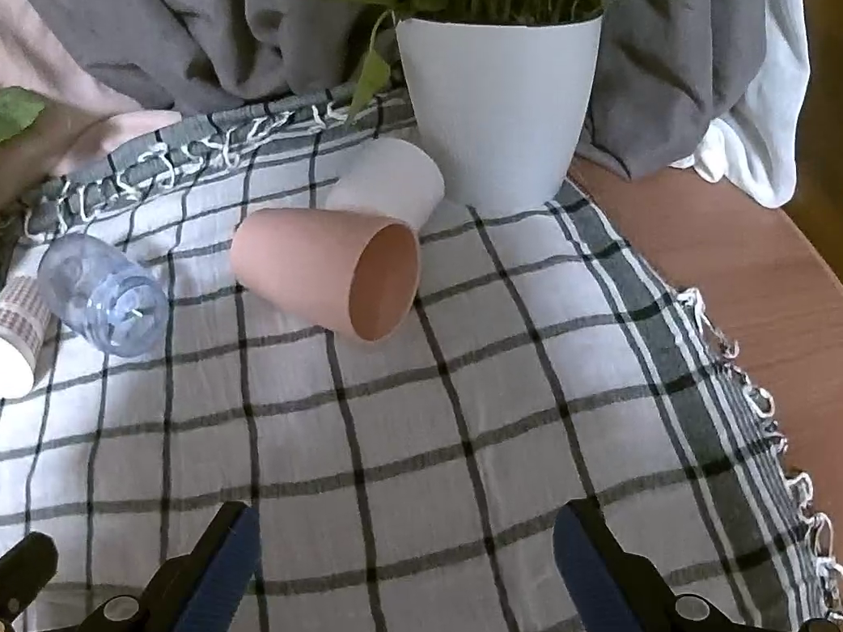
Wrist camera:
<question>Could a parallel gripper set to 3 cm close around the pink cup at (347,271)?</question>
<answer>No</answer>
